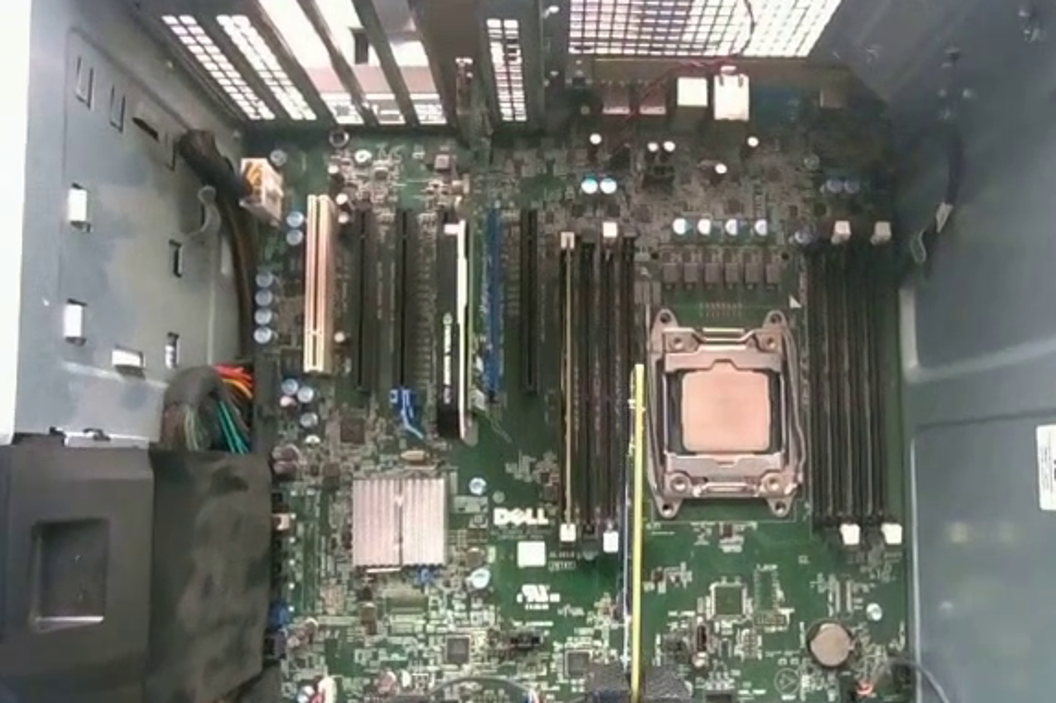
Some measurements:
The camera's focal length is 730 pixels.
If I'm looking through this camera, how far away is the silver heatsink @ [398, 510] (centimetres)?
35 centimetres
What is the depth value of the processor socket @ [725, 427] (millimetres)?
357 millimetres
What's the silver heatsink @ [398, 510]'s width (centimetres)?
4 centimetres
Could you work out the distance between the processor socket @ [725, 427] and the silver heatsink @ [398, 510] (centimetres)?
16 centimetres
